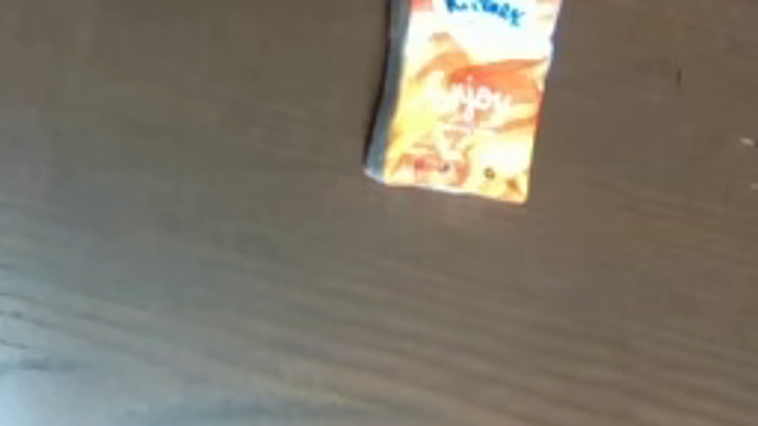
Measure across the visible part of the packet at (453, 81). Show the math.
Actual span ≈ 5.2 cm
Opposite edges: (388, 70), (539, 96)
Span in the image = sqrt((539 - 388)^2 + (96 - 70)^2) = 153 px
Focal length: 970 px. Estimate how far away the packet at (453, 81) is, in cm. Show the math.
Depth = focal length * actual span / span in the image = 970 * 5.2 / 153 = 33.0 cm
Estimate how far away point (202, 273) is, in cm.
33.7
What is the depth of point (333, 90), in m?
0.336
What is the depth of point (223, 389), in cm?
34.3
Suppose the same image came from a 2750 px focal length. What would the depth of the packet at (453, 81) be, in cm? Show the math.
Depth = focal length * actual span / span in the image = 2750 * 5.2 / 153 = 93.5 cm
